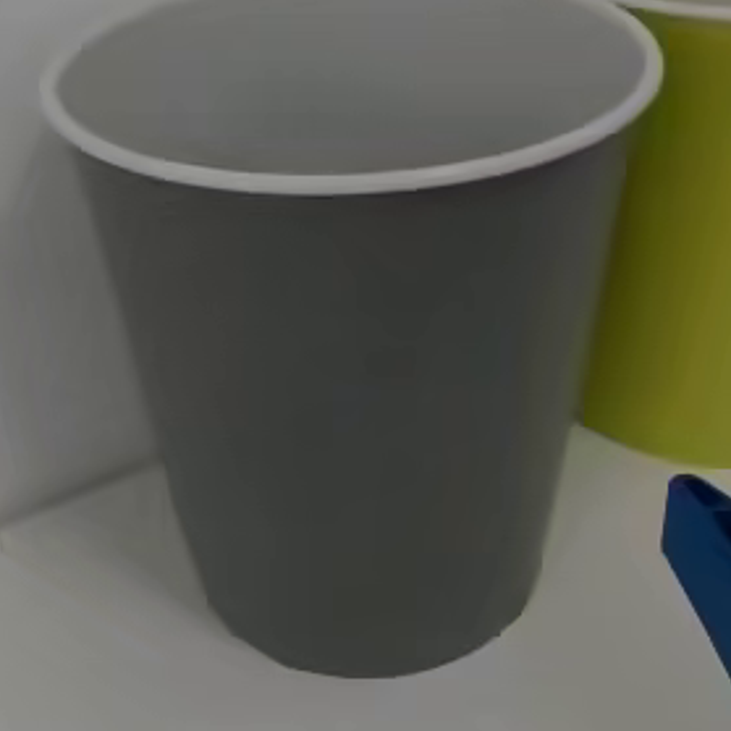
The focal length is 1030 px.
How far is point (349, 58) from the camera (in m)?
0.448
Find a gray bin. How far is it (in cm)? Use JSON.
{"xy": [357, 284], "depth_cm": 29.0}
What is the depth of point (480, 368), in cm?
32.1
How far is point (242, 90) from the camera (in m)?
0.445
